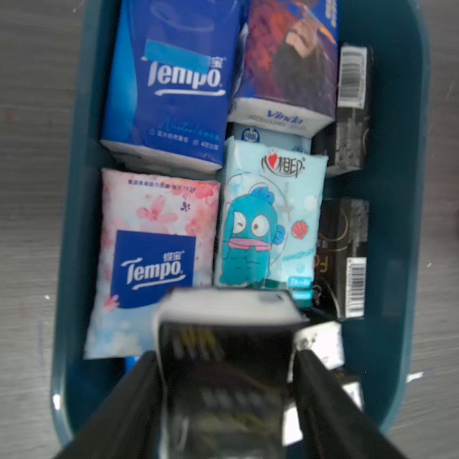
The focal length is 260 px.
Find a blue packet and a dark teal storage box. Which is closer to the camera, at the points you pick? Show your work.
Blue packet: at (176, 37), depth ≈ 11.1 cm
Dark teal storage box: at (381, 329), depth ≈ 13.2 cm
Comparison: 11.1 < 13.2
Closer: blue packet
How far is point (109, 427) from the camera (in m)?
0.06
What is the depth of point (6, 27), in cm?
14.5
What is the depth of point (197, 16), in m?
0.11
